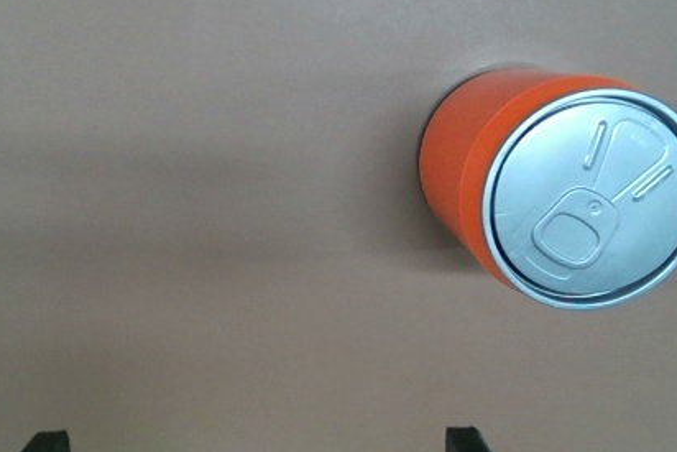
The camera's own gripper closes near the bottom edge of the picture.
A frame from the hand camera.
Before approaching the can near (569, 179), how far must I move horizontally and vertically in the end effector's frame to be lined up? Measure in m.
right by 0.21 and up by 0.04

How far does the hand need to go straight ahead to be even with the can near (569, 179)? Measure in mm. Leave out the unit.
296

